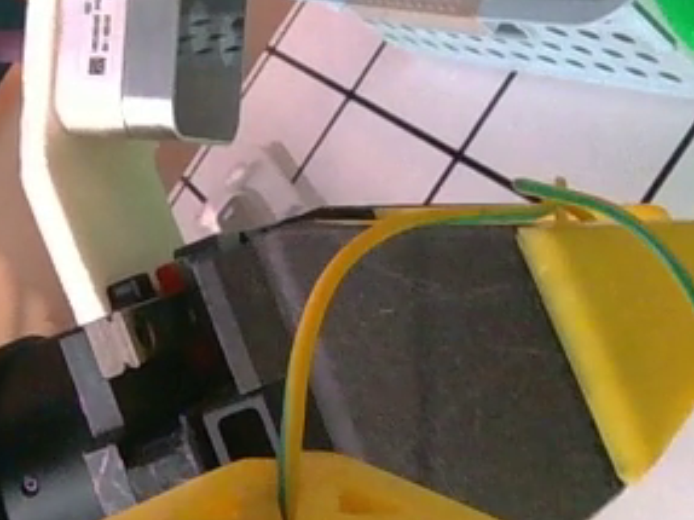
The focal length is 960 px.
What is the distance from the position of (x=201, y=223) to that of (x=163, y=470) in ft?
1.292

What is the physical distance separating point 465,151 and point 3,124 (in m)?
0.334

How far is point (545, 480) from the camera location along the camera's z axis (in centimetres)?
13.0

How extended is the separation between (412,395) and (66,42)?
87 millimetres

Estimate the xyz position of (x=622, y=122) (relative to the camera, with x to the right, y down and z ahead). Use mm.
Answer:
(109, -55, 385)

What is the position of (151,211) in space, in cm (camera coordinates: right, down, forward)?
(-3.8, -0.9, 18.1)

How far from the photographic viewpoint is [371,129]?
496 mm

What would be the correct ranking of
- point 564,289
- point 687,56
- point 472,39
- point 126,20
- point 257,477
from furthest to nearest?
point 472,39 → point 687,56 → point 126,20 → point 564,289 → point 257,477

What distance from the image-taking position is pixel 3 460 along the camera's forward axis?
0.171 metres

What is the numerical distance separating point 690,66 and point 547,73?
0.287 feet

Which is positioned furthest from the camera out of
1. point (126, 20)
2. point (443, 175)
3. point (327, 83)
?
point (327, 83)

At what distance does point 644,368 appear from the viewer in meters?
0.131

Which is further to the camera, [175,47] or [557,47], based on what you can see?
[557,47]

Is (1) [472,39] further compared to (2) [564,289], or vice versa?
(1) [472,39]

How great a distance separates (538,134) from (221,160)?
23.3 cm

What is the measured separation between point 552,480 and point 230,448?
44 millimetres

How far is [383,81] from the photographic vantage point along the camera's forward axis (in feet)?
1.648

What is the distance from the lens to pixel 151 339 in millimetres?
156

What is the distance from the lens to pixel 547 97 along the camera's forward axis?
417mm

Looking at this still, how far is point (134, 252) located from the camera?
175 mm

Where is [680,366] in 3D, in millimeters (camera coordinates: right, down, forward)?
(45, 14, 135)

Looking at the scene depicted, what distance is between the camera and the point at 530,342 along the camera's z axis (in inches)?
5.11

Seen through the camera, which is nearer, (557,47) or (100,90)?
(100,90)
